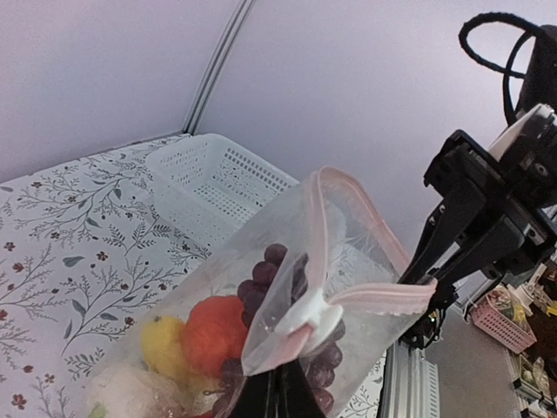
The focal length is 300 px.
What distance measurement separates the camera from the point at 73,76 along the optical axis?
399 mm

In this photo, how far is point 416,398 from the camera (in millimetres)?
413

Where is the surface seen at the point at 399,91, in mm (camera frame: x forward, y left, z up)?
(653, -304, 281)

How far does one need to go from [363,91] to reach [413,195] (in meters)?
0.299

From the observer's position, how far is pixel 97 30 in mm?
383

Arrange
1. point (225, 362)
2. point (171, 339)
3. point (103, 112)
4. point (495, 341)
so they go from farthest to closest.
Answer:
point (495, 341) > point (103, 112) > point (171, 339) > point (225, 362)

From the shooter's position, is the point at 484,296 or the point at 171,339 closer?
the point at 171,339

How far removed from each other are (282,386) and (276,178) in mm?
585

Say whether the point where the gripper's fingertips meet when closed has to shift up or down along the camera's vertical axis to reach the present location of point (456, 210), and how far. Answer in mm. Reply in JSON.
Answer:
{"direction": "up", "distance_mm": 49}

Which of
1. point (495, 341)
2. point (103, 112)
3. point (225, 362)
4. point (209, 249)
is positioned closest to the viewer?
point (225, 362)

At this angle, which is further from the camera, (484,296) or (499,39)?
(484,296)

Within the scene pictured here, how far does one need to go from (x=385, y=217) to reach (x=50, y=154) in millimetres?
806

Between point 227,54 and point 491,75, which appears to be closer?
point 491,75

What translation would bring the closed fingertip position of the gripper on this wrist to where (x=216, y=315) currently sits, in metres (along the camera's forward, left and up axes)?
(0.135, 0.049, -0.039)

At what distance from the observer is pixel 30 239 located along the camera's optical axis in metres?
0.318

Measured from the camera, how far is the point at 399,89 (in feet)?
2.141

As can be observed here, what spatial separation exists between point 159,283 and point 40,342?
0.190 m

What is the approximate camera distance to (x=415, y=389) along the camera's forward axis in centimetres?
42.9

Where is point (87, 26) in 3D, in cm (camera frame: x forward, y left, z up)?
(36.0, 31.1, 29.4)

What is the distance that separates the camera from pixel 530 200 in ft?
0.432

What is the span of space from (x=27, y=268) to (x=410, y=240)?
84.9 centimetres

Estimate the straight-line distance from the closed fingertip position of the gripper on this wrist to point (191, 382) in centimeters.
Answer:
17.9

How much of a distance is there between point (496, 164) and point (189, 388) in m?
0.292

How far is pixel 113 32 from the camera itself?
0.418 m

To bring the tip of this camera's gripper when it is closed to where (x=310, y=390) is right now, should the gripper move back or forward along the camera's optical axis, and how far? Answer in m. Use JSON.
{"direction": "back", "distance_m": 0.029}

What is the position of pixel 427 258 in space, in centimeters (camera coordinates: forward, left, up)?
(15.0, -8.5, -3.0)

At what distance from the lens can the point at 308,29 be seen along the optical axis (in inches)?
26.55
